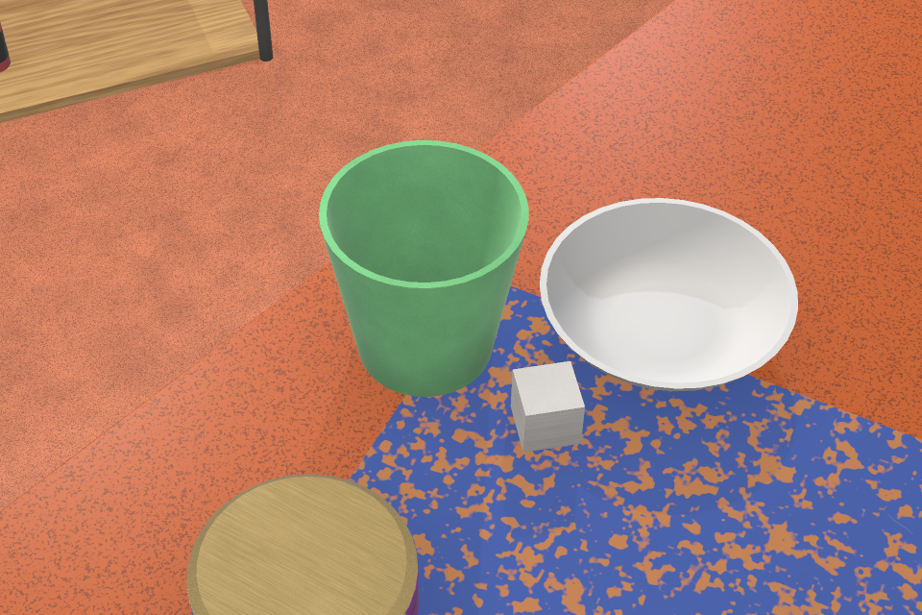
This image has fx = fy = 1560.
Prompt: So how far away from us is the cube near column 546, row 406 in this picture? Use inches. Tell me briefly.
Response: It's about 25.0 in away.

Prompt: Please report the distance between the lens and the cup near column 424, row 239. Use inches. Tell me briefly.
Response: 27.0 in.

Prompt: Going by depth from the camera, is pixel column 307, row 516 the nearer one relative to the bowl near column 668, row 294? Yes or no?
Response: yes

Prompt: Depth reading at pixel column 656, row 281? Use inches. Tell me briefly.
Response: It's 28.0 in away.

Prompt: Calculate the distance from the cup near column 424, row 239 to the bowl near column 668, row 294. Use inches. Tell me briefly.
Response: About 4.5 in apart.

